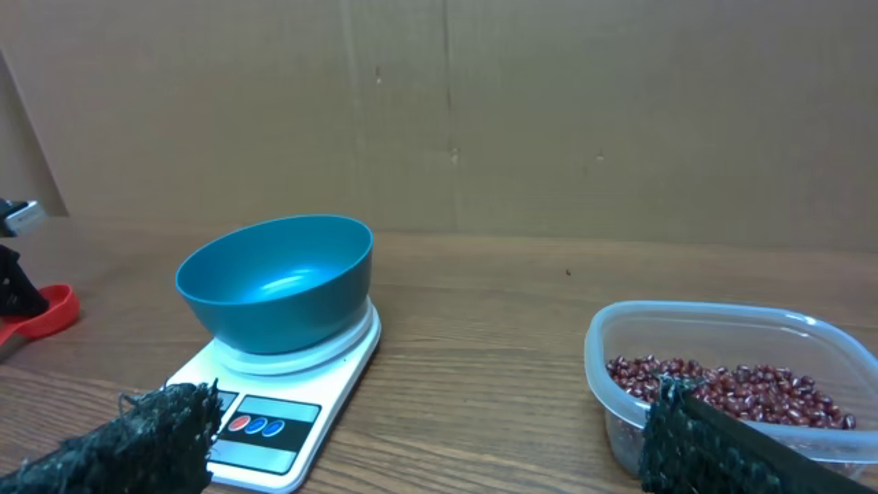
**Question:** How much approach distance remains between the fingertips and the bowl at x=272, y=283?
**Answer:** The remaining forward travel before the fingers are even with the bowl at x=272, y=283 is 12.7 inches.

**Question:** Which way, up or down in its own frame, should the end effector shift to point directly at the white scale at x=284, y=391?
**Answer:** In the gripper's frame, the vertical direction toward the white scale at x=284, y=391 is down.

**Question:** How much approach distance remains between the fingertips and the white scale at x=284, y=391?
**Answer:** The remaining forward travel before the fingers are even with the white scale is 7.6 inches.

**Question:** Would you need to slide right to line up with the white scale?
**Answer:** nope

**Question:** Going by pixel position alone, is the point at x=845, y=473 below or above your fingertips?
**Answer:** In the 2D image, the point at x=845, y=473 is below the fingertips.

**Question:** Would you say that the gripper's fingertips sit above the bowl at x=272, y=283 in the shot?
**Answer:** Nope.

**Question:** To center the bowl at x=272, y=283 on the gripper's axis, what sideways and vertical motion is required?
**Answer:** The sideways and vertical offset from the gripper's axis to the bowl at x=272, y=283 is 6.6 inches left and 6.0 inches down.

